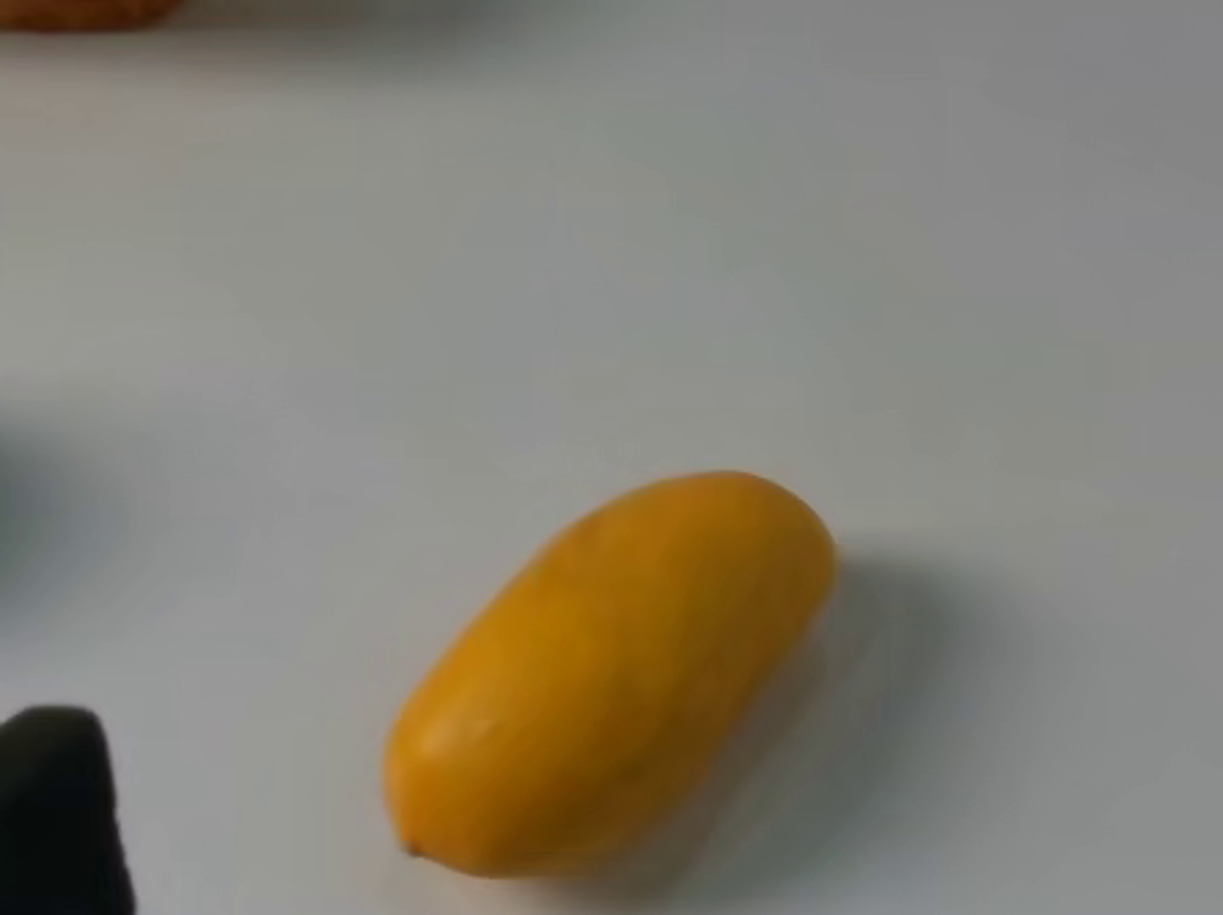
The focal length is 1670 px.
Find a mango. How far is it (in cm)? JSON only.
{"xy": [578, 710], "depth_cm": 33.6}
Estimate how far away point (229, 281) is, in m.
0.490
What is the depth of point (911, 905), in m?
0.383
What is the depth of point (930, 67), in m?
0.566
